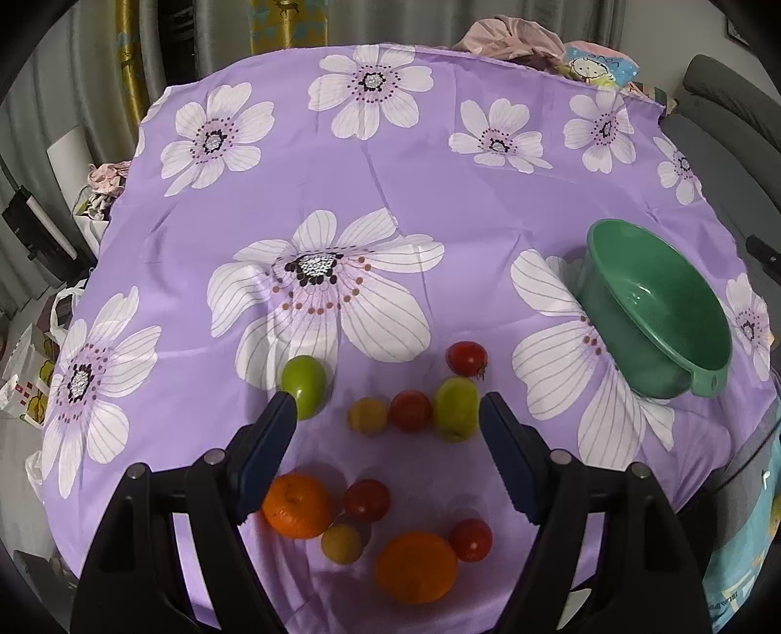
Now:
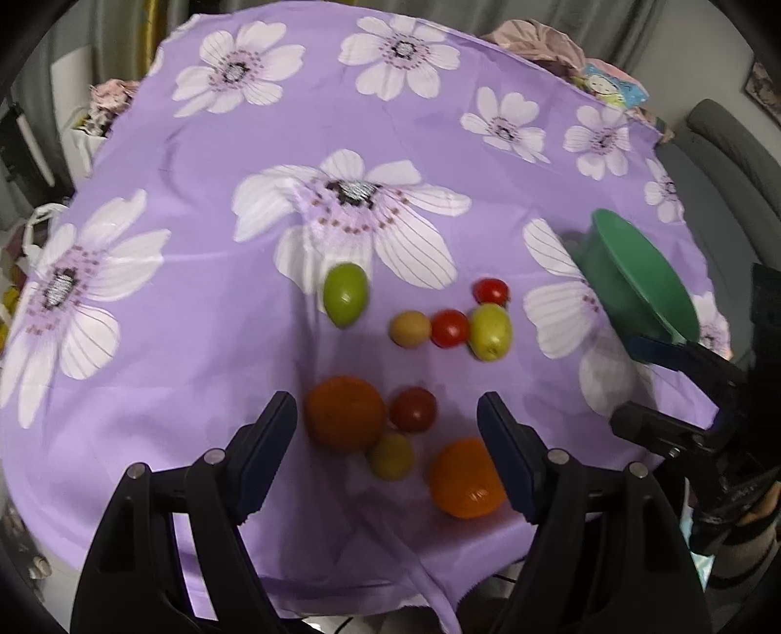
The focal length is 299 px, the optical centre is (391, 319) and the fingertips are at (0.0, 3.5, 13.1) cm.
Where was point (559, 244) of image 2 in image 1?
[555, 276]
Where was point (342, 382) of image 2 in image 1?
[286, 483]
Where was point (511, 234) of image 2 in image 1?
[497, 276]
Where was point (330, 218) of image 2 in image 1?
[292, 302]
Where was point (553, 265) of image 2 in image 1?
[547, 304]
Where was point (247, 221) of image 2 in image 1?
[218, 315]
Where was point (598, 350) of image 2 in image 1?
[600, 402]
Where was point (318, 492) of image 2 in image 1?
[278, 568]
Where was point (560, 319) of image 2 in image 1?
[555, 370]
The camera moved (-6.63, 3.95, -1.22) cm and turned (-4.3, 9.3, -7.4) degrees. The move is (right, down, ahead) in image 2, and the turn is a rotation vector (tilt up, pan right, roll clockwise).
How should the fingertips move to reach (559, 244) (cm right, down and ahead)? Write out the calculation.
In image 1: (555, 276)
Lens distortion: too large to triangulate
Depth ≈ 27.6 cm
Right of the camera ≈ 18.0 cm
Down from the camera ≈ -8.1 cm
From the fingertips = (right, down, depth) - fingertips = (18.0, -8.1, 27.6) - (0.0, 3.5, 13.1) = (18.0, -11.6, 14.5) cm
Between the fingers? no
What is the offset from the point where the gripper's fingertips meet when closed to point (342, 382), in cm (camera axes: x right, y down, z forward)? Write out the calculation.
In image 1: (286, 483)
Lens distortion: too large to triangulate
Depth ≈ 14.7 cm
Right of the camera = (x - centre x) * depth / focal length = (342 - 391) * 14.7 / 299 = -2.4 cm
Down from the camera = (y - centre y) * depth / focal length = (382 - 319) * 14.7 / 299 = 3.1 cm
From the fingertips = (right, down, depth) - fingertips = (-2.4, 3.1, 14.7) - (0.0, 3.5, 13.1) = (-2.4, -0.4, 1.6) cm
Between the fingers? no
